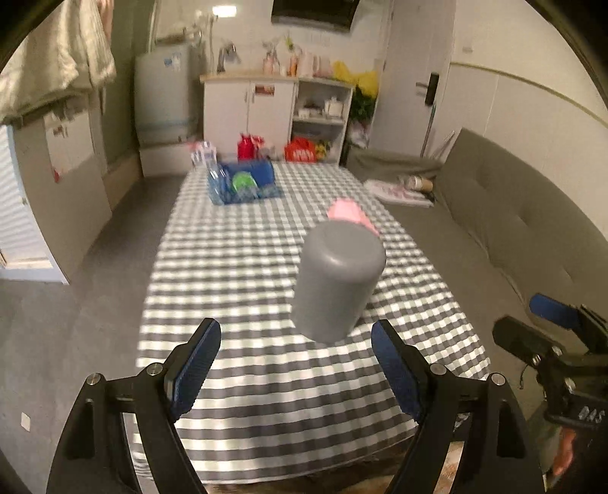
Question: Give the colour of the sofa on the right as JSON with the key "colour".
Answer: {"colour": "grey"}

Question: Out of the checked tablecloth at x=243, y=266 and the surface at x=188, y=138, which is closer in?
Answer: checked tablecloth at x=243, y=266

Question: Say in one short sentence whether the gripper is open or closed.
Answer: The gripper is open.

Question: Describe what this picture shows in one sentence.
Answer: A gripper reaches towards a grey rounded cylinder on a table with a black and white checked cloth, in a room with a sofa on the right and white cabinets at the back.

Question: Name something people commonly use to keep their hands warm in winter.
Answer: Gloves or mittens

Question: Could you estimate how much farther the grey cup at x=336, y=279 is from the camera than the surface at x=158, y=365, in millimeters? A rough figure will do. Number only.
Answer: 96

